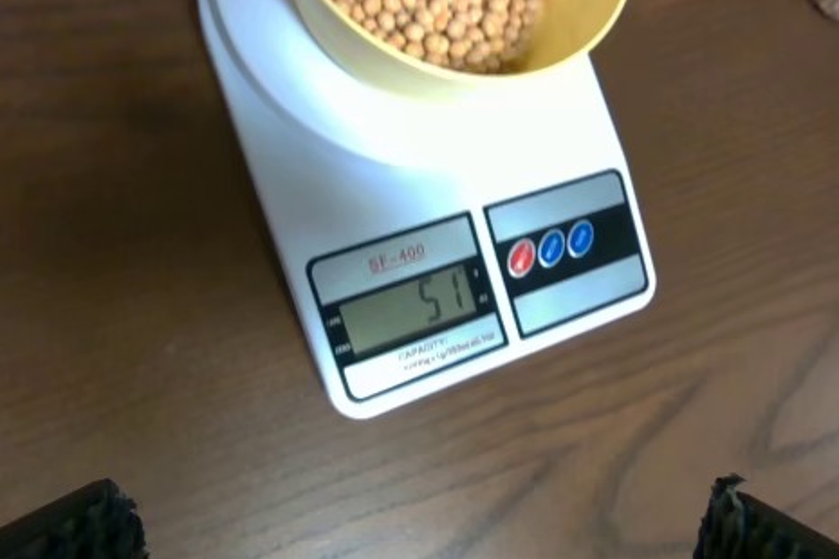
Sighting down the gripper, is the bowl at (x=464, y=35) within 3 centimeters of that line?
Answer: nope
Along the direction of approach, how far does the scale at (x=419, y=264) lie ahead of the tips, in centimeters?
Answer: Around 13.7 centimeters forward.
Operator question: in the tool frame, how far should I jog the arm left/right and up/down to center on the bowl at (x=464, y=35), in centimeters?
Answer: Move the gripper 1.5 centimeters right and 7.1 centimeters up.
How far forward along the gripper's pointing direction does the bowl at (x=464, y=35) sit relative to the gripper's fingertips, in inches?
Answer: Roughly 6.1 inches.
